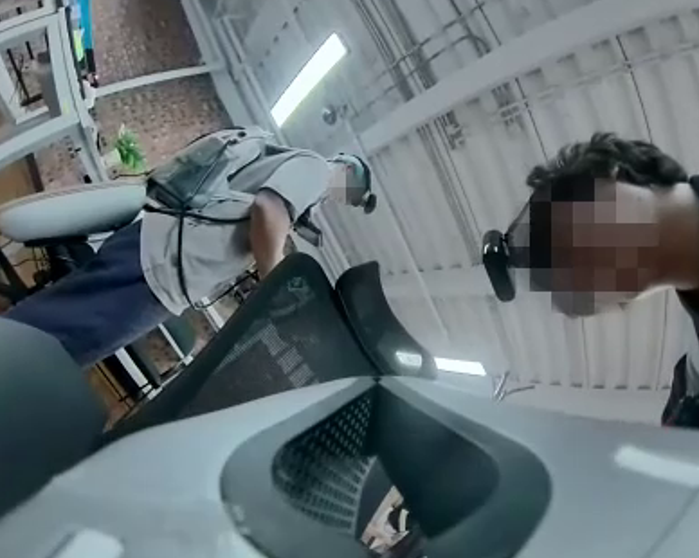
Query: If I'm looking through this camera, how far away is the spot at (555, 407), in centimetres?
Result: 219.3 cm
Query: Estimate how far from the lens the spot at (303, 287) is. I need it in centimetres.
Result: 46.1 cm
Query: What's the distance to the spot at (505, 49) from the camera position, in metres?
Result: 0.966 m
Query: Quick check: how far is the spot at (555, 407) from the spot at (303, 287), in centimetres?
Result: 299.2 cm
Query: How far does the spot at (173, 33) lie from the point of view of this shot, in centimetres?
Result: 209.1 cm
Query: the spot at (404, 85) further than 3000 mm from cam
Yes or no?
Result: No
